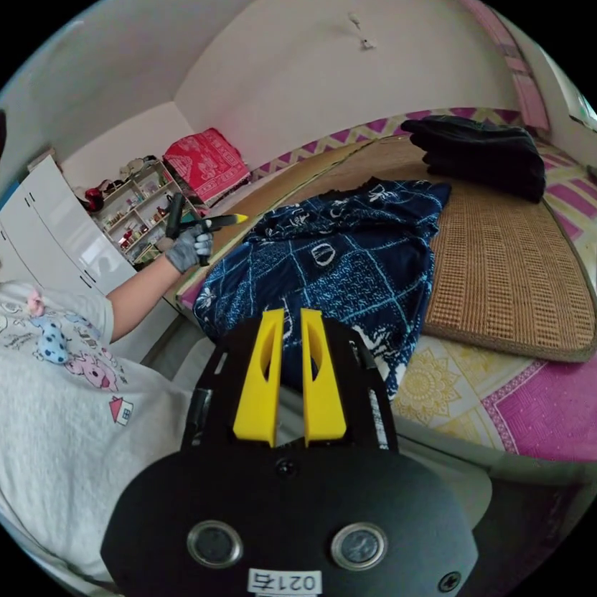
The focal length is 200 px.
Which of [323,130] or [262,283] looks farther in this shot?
[323,130]

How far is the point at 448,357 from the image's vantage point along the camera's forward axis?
211 millimetres

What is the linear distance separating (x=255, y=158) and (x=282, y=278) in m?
3.077

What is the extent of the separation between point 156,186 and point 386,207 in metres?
3.470

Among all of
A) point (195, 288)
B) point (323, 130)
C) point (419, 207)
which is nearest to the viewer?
point (419, 207)

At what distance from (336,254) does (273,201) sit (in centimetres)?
81.2

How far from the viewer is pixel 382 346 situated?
0.262 m

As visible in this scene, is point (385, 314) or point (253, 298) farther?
point (253, 298)

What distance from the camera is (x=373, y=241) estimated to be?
42.2cm

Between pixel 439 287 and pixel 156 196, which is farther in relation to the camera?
pixel 156 196

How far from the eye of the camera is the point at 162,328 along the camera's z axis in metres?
2.388

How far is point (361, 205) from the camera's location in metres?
0.485

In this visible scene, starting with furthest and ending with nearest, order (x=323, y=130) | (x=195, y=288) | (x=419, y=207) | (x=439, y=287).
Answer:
(x=323, y=130) → (x=195, y=288) → (x=419, y=207) → (x=439, y=287)

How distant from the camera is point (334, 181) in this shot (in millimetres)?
912

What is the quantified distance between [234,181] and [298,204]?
2.582 m

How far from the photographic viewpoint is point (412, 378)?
0.217 meters

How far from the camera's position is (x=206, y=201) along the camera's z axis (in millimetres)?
2614

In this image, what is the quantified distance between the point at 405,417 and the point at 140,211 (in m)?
3.564

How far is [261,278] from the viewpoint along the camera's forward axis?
0.537m

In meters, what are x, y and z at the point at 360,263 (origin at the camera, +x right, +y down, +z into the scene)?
(0.118, -0.067, 0.376)

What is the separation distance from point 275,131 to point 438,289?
117.19 inches

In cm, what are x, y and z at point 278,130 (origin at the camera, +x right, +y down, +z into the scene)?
(-25.6, -222.4, 217.5)

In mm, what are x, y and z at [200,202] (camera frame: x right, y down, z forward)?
(-1435, -1436, 2641)
